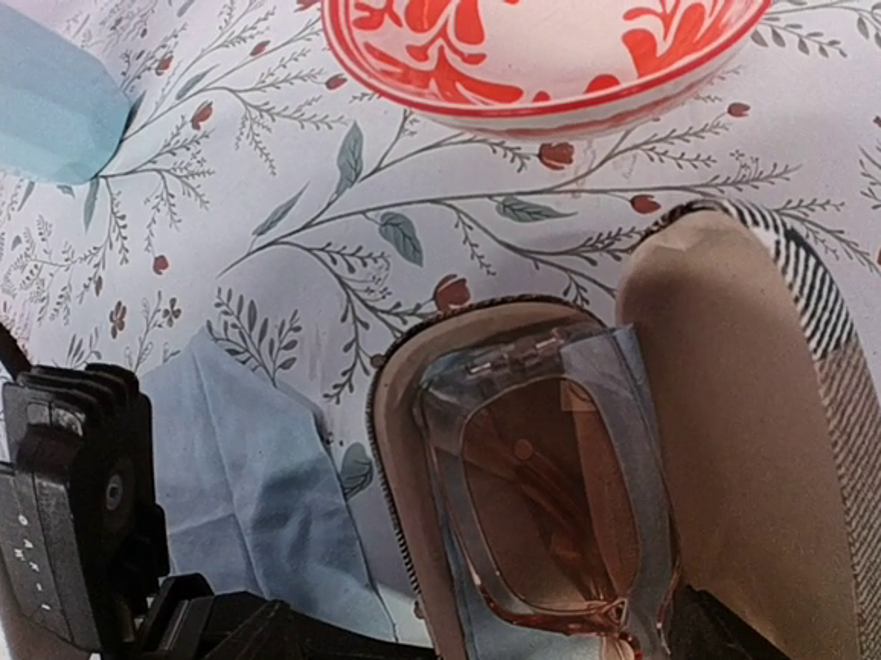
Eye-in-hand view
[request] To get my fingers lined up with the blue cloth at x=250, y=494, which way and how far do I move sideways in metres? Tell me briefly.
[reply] Looks like 0.083 meters to the left.
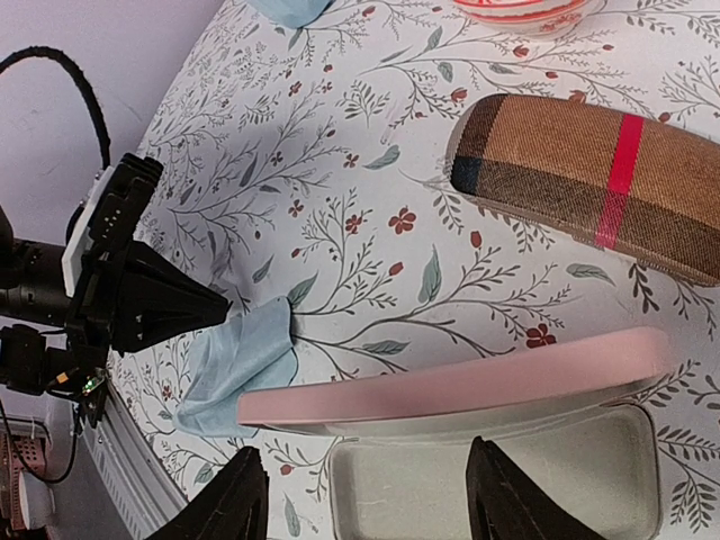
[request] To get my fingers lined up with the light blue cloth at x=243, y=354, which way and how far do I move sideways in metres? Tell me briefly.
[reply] Looks like 0.085 meters to the left.
